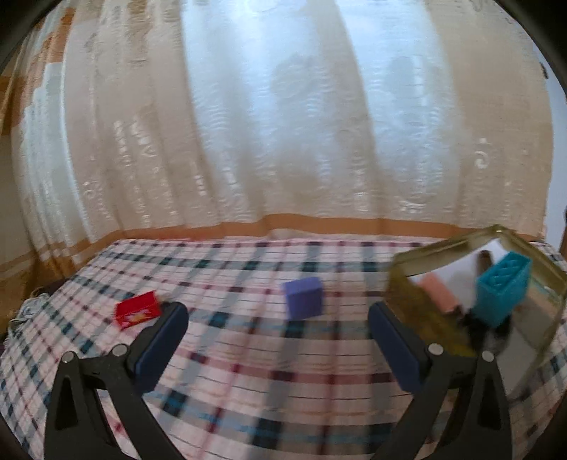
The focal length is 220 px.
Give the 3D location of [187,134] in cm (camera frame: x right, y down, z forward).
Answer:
(-14.9, -17.8, 30.5)

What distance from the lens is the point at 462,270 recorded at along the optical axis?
0.714ft

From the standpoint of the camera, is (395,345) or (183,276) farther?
(183,276)

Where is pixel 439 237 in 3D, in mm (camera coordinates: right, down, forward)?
(287, -9, 305)

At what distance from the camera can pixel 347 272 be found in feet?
0.90

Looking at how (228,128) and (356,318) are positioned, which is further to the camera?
(228,128)

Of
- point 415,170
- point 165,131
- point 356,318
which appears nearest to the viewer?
point 356,318

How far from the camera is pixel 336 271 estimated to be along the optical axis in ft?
0.92

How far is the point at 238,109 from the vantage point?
0.954 ft

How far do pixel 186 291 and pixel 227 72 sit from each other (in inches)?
13.27

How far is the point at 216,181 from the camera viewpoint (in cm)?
34.2

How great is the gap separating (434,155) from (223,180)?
340mm

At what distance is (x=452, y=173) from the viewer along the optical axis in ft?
0.81

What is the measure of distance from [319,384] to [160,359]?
13.2 cm

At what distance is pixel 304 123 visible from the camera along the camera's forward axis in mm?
282

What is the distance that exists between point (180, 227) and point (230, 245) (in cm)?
13.2

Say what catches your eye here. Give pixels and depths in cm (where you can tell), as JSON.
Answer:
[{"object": "gold-rimmed tray", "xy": [418, 304], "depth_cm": 15.5}, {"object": "red box", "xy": [137, 309], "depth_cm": 21.6}, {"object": "teal block", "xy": [503, 288]}, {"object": "purple block", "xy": [305, 298], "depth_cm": 20.4}, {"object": "checked tablecloth", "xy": [248, 372], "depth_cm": 16.5}]

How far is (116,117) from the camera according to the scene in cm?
30.7
